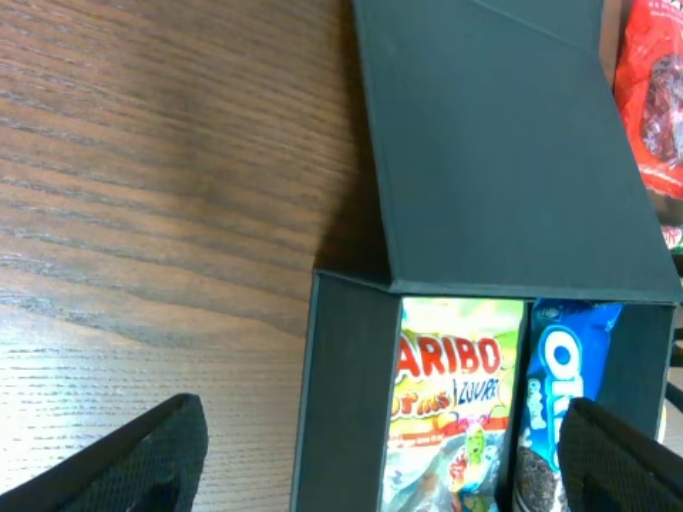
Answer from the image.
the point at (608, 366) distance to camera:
27.8 centimetres
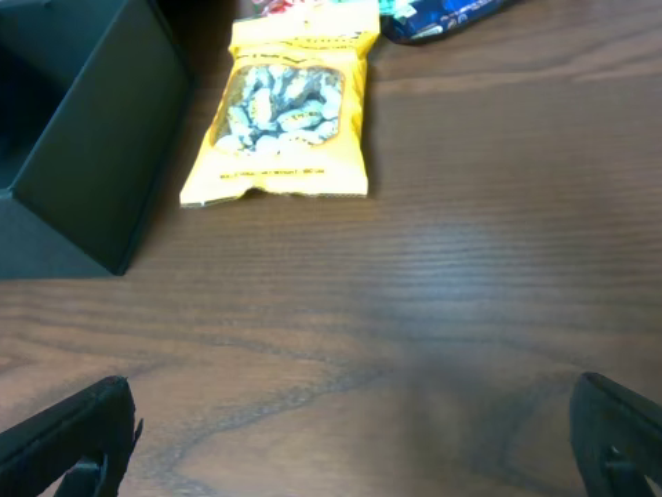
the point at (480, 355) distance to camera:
19.2 centimetres
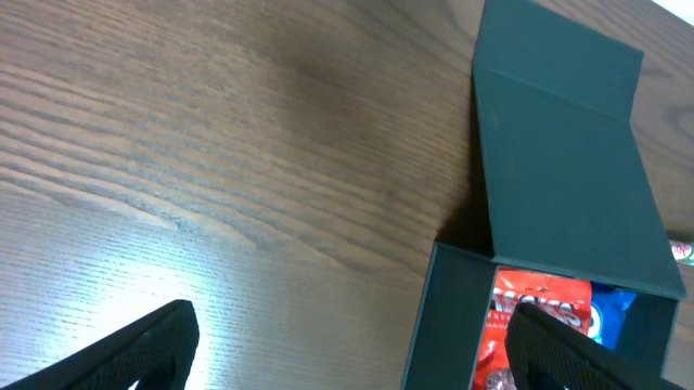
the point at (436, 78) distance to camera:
30.9 centimetres
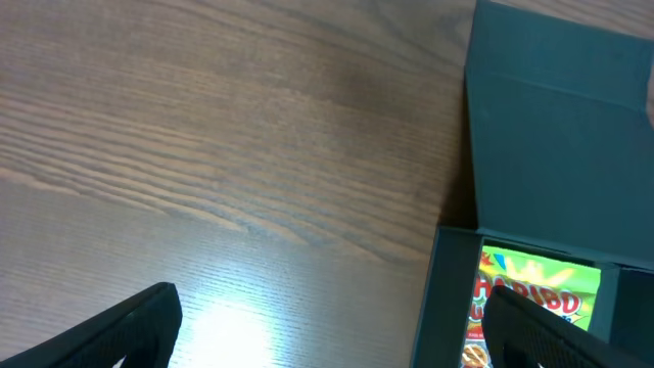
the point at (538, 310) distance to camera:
7.6 centimetres
